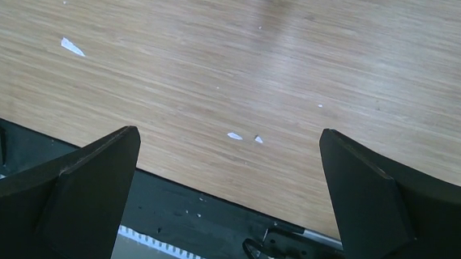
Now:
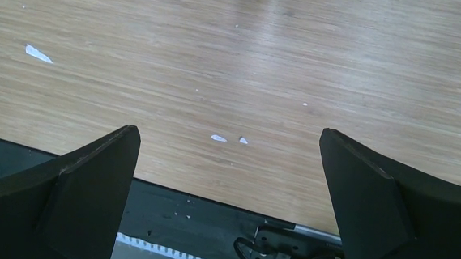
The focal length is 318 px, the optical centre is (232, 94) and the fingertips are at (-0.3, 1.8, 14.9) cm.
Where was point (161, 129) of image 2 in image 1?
[180, 124]
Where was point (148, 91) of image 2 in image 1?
[172, 86]
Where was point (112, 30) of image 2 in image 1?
[143, 27]
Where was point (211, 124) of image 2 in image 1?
[229, 121]
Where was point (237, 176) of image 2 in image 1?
[250, 176]
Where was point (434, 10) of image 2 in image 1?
[447, 19]
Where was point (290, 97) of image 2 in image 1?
[306, 98]
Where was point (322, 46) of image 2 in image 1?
[339, 50]
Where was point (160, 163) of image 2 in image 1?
[176, 159]
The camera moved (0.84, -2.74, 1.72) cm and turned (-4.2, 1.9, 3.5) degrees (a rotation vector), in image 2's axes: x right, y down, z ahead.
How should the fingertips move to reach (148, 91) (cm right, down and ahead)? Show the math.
In image 1: (172, 86)
Lens distortion: small
With the camera's turn undone = (172, 86) rotated by (4.2, -1.9, -3.5) degrees = (160, 67)
Parallax in y = 67 - 91 = -24 px
Pixels from centre = 67 - 94 = -27 px
Depth = (focal length * move down - pixels from centre * move ahead) / parallax = (318 * (-2.74) - (-27) * 1.72) / (-24) = (-871.32 - (-46.44)) / (-24) = -824.88 / (-24) = 34.4 cm
Right of the camera = (x - centre x) * depth / focal length = (148 - 232) * 34.4 / 318 = -9.1 cm
Down from the camera = (y - centre y) * depth / focal length = (91 - 94) * 34.4 / 318 = -0.3 cm
Offset = (right, down, depth) - fingertips = (-9.1, -0.3, 34.4) - (-0.3, 1.8, 14.9) = (-8.8, -2.1, 19.5) cm
Is that point where the fingertips would close? no
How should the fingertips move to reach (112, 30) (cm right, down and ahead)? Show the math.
In image 1: (143, 27)
Lens distortion: small
With the camera's turn undone = (143, 27) rotated by (4.2, -1.9, -3.5) degrees = (125, 8)
Parallax in y = 8 - 30 = -22 px
Pixels from centre = 8 - 94 = -86 px
Depth = (focal length * move down - pixels from centre * move ahead) / parallax = (318 * (-2.74) - (-86) * 1.72) / (-22) = (-871.32 - (-147.92)) / (-22) = -723.4 / (-22) = 32.9 cm
Right of the camera: about -12.6 cm
Down from the camera: about -6.7 cm
Offset = (right, down, depth) - fingertips = (-12.6, -6.7, 32.9) - (-0.3, 1.8, 14.9) = (-12.3, -8.5, 18.0) cm
Is that point where the fingertips would close? no
